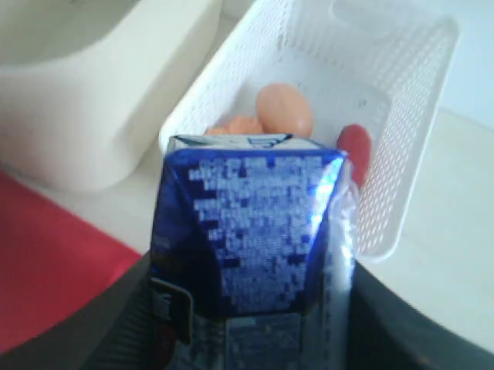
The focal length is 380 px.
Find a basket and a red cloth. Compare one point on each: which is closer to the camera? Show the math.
Basket: pixel (367, 61), depth ≈ 35.3 cm
Red cloth: pixel (59, 262), depth ≈ 26.0 cm
Comparison: 26.0 < 35.3
Answer: red cloth
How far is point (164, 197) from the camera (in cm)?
8.1
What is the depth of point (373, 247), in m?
0.220
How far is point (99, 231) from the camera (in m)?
0.269
